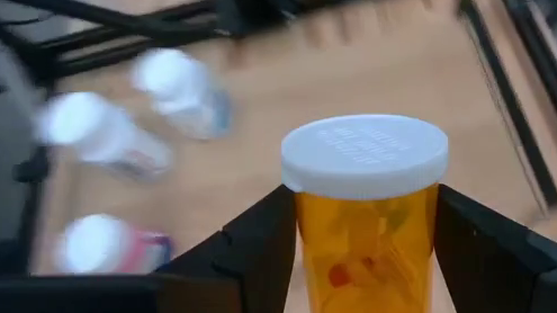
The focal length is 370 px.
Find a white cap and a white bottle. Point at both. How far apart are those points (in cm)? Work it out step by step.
White cap: at (361, 157), depth ≈ 9.1 cm
White bottle: at (171, 75), depth ≈ 27.6 cm
Offset across the image ≈ 13.9 cm
Depth offset = 27.6 - 9.1 = 18.5 cm
Total distance = √(offset across the image² + depth offset²) = √(13.9² + 18.5²) = 23.1 cm
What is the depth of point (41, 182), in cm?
53.8
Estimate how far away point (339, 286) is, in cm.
9.2
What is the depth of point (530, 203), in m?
0.28
